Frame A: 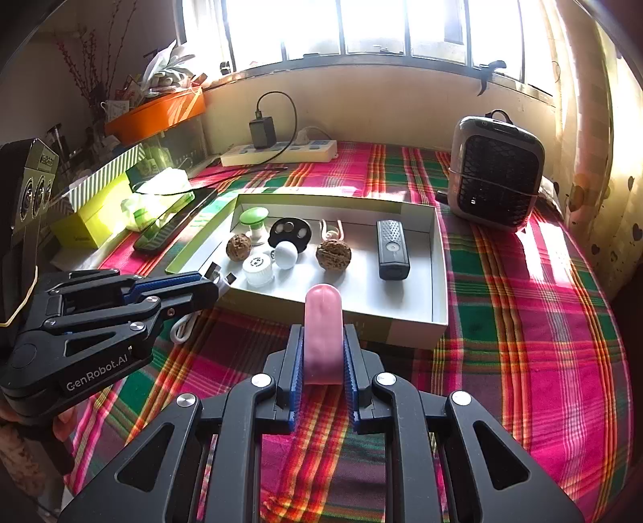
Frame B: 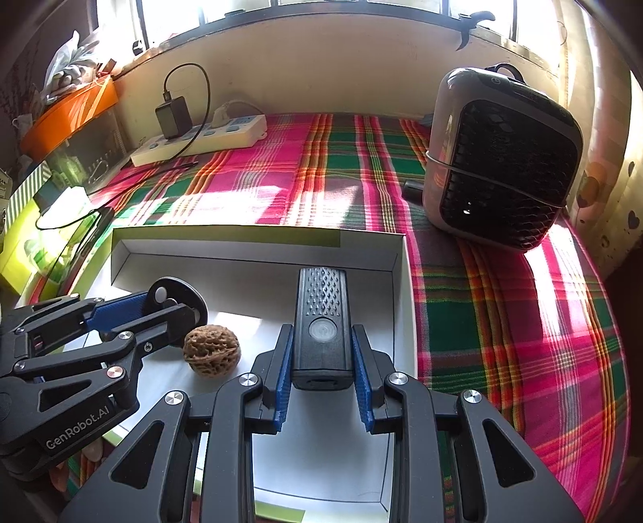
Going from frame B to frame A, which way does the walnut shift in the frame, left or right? right
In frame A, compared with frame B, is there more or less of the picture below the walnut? more
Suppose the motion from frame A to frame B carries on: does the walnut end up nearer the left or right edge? left
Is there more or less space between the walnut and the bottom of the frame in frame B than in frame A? less
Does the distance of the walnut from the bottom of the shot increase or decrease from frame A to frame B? decrease
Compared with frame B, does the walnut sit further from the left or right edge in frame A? left
